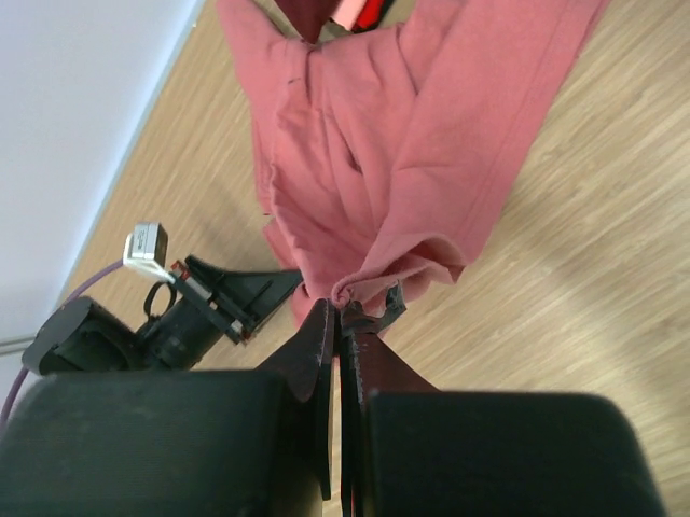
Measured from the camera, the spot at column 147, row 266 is 42.2 cm away.
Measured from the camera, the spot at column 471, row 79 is 32.0 cm away.
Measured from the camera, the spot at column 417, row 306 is 38.9 cm away.
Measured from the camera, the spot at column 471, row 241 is 32.9 cm away.
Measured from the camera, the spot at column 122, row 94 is 60.5 cm away.
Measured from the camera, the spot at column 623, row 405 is 30.0 cm away.
